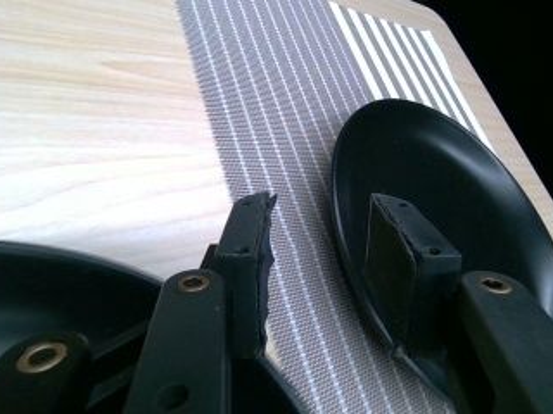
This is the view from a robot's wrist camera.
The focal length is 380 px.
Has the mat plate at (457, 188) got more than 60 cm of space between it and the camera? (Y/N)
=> N
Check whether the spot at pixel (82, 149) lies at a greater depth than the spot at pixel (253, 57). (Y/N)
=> N
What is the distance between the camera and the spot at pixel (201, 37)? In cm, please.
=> 23.5 cm
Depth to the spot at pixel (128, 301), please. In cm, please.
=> 10.4 cm
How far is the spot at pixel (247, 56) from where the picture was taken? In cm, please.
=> 24.8 cm
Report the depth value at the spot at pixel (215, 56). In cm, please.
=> 23.3 cm
